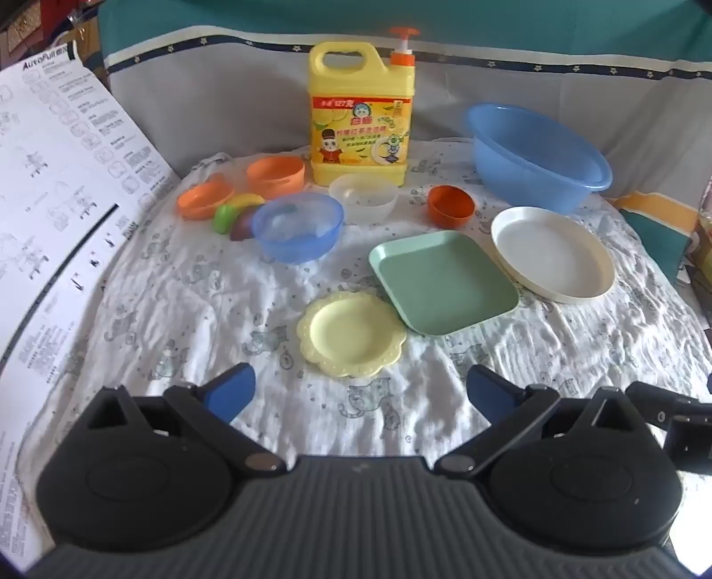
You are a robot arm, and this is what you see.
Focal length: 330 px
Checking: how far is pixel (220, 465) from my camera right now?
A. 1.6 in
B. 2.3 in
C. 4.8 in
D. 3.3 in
B.
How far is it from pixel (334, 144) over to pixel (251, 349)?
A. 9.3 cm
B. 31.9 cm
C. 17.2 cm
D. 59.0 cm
B.
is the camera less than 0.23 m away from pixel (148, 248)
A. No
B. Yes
A.
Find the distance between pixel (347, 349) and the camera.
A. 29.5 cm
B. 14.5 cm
A.
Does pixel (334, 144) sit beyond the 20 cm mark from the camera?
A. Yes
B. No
A.
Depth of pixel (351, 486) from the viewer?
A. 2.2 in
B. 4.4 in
A.
